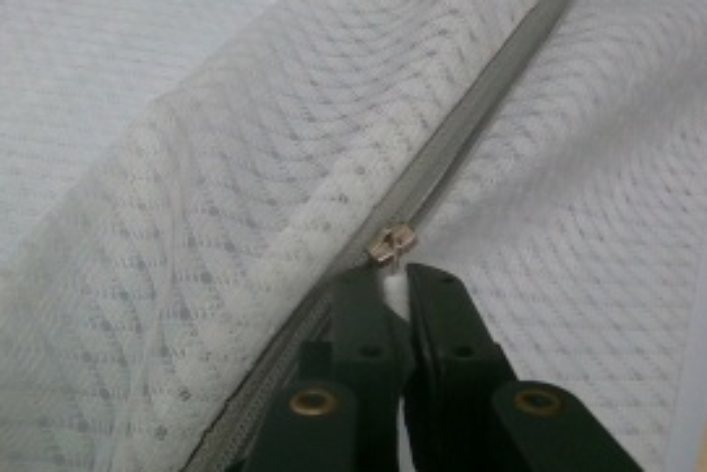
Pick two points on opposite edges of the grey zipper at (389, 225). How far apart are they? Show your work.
Real span ≈ 1.1 cm
Edges: (371, 211), (412, 243)
Span in pixels = √((412 − 371)² + (243 − 211)²) = 52 px
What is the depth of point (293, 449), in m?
0.062
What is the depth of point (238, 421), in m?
0.109
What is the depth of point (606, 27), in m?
0.183
